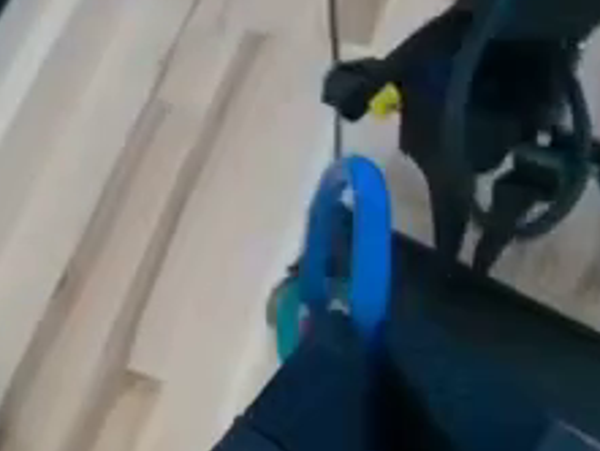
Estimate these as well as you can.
### Where along the depth axis is pixel (245, 134), counting from the camera (millimetres)? Tell me briefly.
The range from the camera to pixel (245, 134) is 552 millimeters.

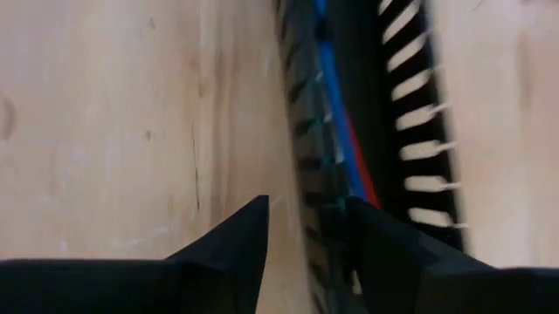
### Where along the depth axis is pixel (113, 286), counting from the camera (millimetres)? Tell me briefly.
The range from the camera to pixel (113, 286) is 34 millimeters.

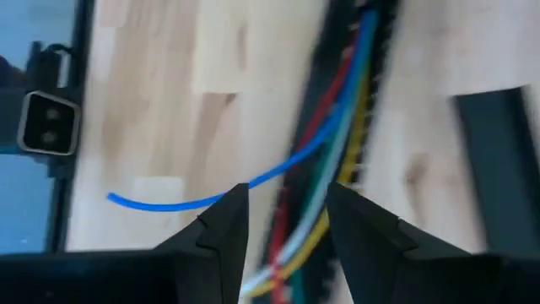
### Where along the depth axis is pixel (49, 181), counting from the camera (millimetres)? Tell me briefly.
The range from the camera to pixel (49, 181) is 231 millimeters.

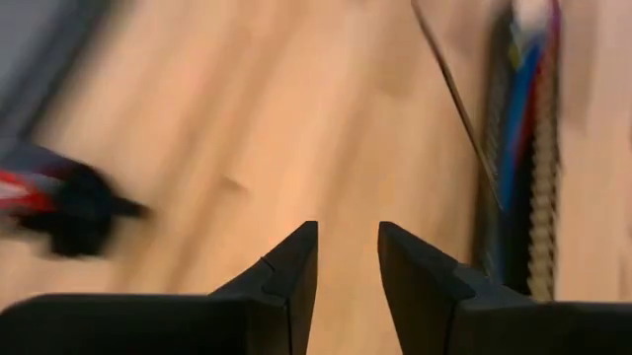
### Where along the depth axis is pixel (521, 107), counting from the camera (millimetres)? Tell me briefly.
The range from the camera to pixel (521, 107) is 331 millimeters.

